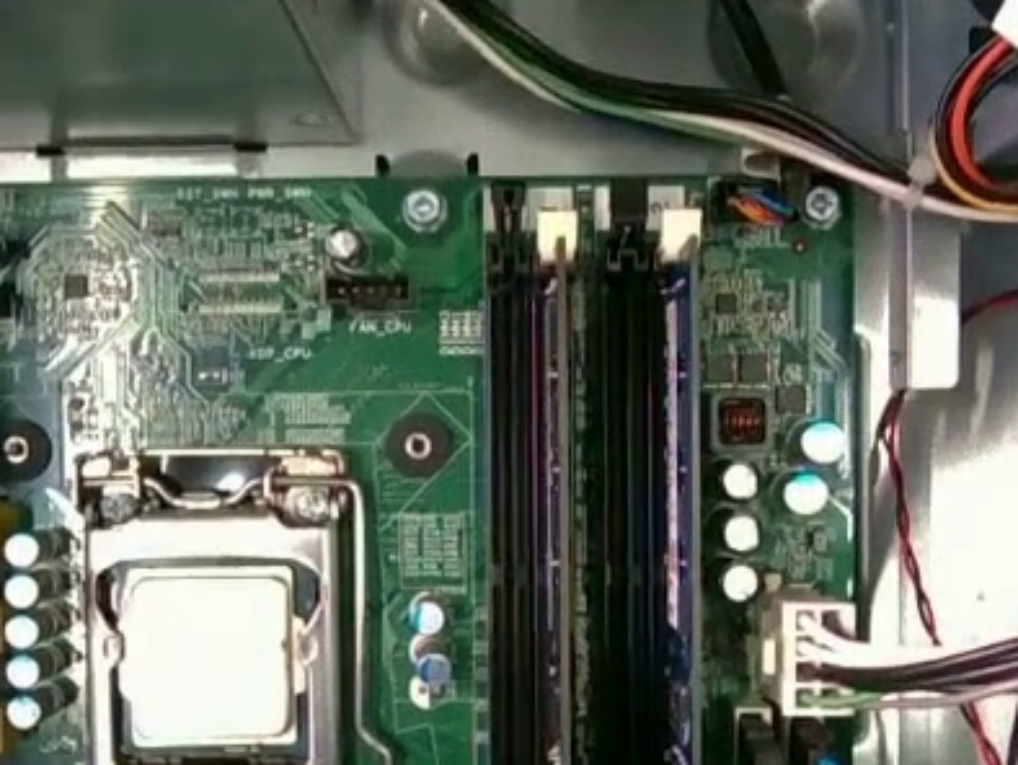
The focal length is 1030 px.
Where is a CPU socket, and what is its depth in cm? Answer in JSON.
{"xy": [220, 608], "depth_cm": 18.5}
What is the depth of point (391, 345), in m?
0.189
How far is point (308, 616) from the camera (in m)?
0.185
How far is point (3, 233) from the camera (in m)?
0.190
